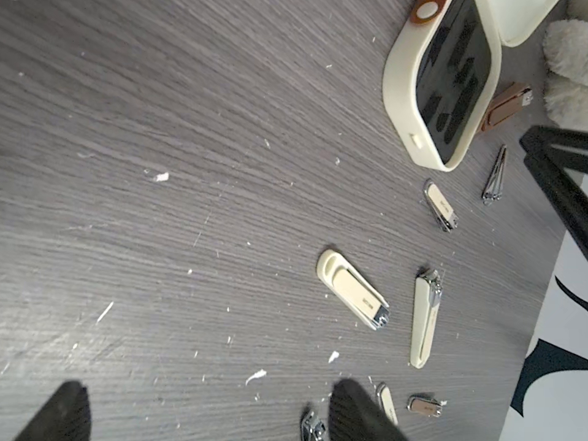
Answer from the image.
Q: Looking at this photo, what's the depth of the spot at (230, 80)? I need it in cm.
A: Around 17.8 centimeters.
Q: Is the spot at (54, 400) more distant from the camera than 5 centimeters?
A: Yep.
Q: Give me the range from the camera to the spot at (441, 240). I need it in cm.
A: Around 39.2 centimeters.
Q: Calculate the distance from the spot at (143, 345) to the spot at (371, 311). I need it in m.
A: Around 0.167 meters.
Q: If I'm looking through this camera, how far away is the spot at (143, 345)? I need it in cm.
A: Around 18.0 centimeters.
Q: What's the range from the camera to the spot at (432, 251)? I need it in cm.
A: Around 38.4 centimeters.
